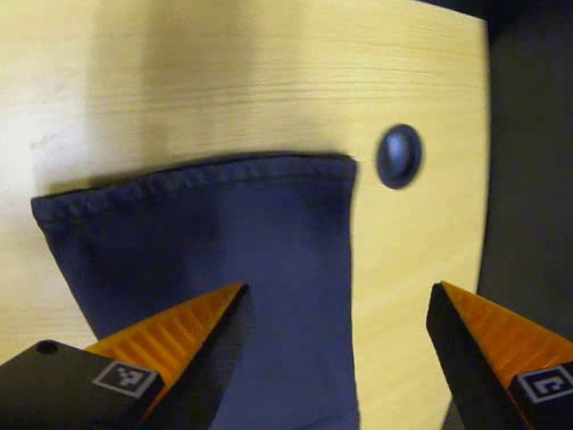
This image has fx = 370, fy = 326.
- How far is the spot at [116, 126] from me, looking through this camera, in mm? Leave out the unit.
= 178
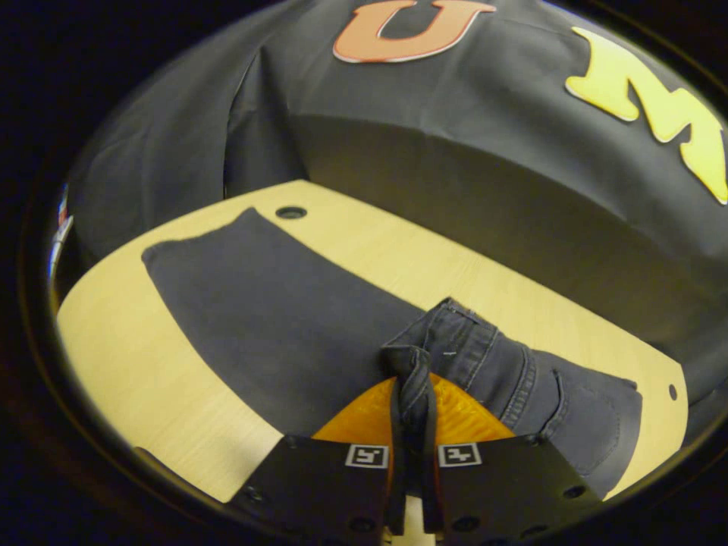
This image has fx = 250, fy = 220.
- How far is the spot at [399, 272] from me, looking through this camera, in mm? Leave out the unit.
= 328
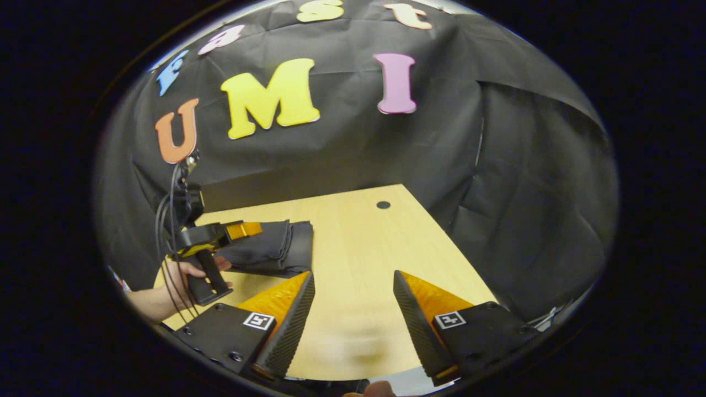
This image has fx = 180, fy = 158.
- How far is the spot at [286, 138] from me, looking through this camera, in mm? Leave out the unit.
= 582
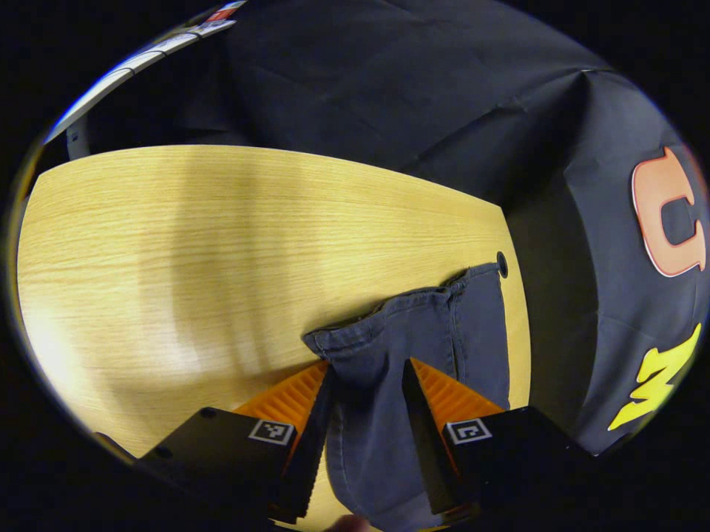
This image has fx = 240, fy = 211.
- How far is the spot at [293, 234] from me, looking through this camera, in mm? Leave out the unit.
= 166
